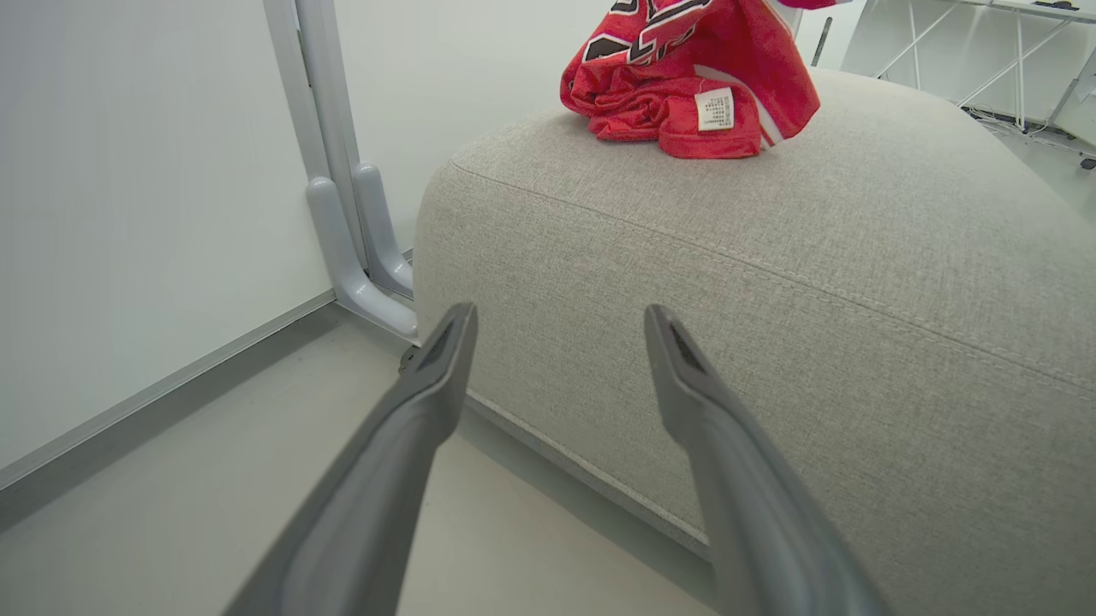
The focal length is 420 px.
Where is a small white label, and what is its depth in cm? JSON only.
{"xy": [713, 101], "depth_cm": 29.3}
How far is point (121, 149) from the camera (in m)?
0.349
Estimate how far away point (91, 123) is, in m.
0.325
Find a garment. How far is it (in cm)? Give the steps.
Position in the image: (671, 50)
Edge pixels: (562, 79), (809, 79)
Apparent span = 809 − 562 = 247 px
True span ≈ 17.8 cm
Distance from the camera = focal length × true span / apparent span = 420 × 17.8 / 247 = 30.3 cm
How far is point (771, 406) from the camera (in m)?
0.236
